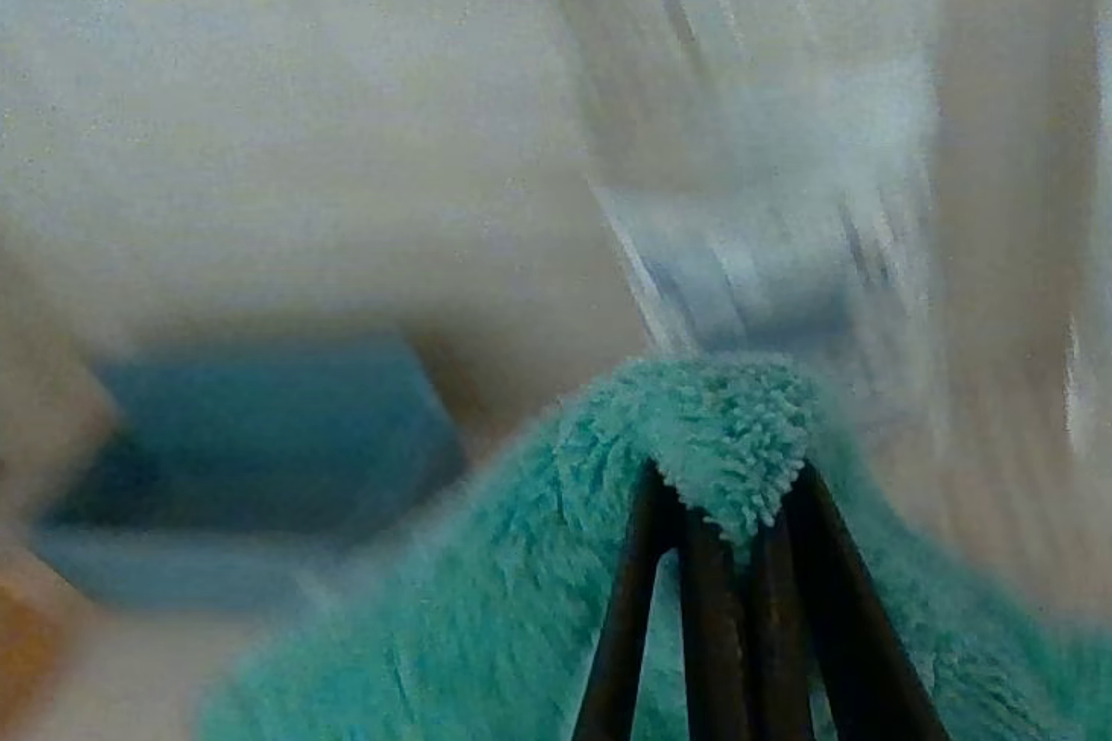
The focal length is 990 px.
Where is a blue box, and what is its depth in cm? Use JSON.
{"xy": [248, 462], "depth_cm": 28.0}
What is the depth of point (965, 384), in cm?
23.1
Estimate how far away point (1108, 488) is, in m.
0.207
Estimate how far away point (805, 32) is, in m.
0.165
